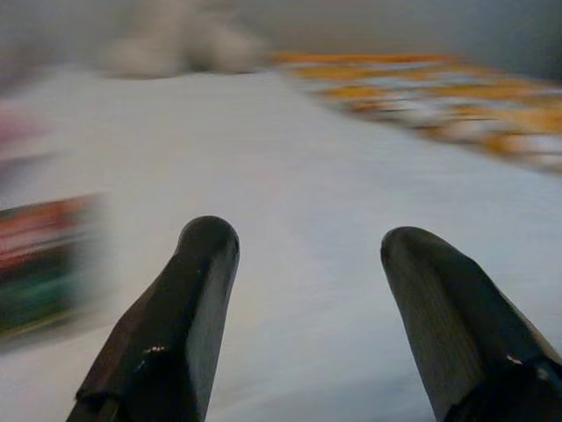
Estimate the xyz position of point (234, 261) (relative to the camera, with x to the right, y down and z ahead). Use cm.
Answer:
(-1.5, 1.4, 10.3)

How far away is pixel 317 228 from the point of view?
435 mm

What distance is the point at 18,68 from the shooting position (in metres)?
0.955

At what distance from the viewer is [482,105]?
0.881 metres

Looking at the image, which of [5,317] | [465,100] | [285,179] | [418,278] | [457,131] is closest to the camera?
[418,278]

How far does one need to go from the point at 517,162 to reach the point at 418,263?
0.647 meters

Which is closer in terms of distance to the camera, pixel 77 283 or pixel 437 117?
pixel 77 283

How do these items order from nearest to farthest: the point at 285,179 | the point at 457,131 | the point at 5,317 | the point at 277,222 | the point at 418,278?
the point at 418,278
the point at 5,317
the point at 277,222
the point at 285,179
the point at 457,131

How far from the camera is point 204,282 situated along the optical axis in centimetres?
7.1

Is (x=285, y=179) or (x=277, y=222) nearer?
(x=277, y=222)

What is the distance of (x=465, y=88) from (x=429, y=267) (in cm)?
114.6

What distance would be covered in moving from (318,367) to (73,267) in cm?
24.9

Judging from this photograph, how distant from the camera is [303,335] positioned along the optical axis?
0.314 meters

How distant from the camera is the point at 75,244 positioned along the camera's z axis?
1.210 feet

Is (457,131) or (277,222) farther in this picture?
(457,131)

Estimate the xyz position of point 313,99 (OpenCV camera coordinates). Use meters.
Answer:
(0.073, -0.281, 0.898)

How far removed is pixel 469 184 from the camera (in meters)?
0.540

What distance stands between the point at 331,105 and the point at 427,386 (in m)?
0.837

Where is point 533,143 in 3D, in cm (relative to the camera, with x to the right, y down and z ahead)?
(42.3, -11.6, 60.5)

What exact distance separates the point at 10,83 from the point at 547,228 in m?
1.176

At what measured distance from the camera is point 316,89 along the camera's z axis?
3.169 feet

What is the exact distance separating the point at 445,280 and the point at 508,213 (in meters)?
0.479

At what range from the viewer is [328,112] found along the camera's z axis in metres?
0.829
